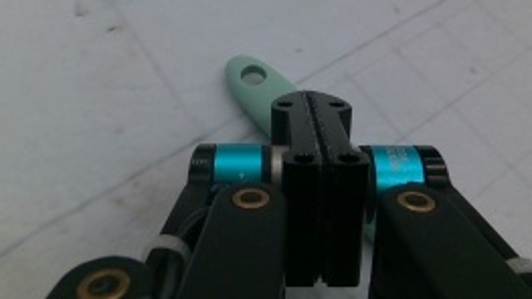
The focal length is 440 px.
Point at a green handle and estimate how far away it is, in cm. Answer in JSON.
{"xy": [257, 83], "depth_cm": 12.4}
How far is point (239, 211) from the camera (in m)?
0.068
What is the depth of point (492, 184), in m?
0.118
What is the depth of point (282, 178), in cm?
7.9
